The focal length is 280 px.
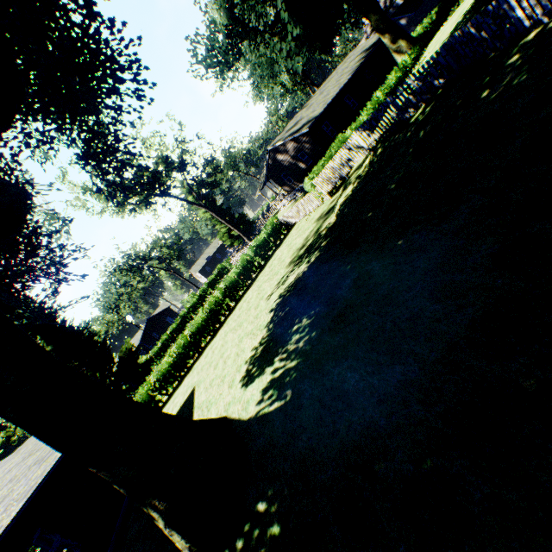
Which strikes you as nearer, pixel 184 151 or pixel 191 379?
pixel 191 379

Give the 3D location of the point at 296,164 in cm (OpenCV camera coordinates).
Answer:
(236, -1303, 3219)

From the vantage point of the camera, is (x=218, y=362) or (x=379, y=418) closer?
(x=379, y=418)

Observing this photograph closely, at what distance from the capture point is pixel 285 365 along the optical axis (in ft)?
28.5

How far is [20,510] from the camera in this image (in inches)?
319

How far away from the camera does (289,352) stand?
9031mm

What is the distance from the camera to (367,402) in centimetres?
508

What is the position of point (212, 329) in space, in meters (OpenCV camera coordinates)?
(-5.00, 4.18, 21.77)

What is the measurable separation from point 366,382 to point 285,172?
3272 centimetres

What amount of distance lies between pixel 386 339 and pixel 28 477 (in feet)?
45.1

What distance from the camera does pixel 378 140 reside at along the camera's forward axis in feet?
44.4

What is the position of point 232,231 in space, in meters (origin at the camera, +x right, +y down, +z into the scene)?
(-7.98, -8.14, 50.59)

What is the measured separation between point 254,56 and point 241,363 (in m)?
30.1

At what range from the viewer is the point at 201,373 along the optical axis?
55.0ft

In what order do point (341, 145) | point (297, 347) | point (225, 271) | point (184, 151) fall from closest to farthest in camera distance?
point (297, 347) < point (341, 145) < point (184, 151) < point (225, 271)

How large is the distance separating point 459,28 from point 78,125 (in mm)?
18709

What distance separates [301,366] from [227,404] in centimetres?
425

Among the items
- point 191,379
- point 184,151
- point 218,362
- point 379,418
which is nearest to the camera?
point 379,418

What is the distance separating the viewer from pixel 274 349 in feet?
33.3

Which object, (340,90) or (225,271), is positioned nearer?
(340,90)

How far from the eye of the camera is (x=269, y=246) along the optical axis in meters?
24.5

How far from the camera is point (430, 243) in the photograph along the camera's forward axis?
6.67 m

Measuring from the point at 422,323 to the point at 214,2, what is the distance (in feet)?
86.2
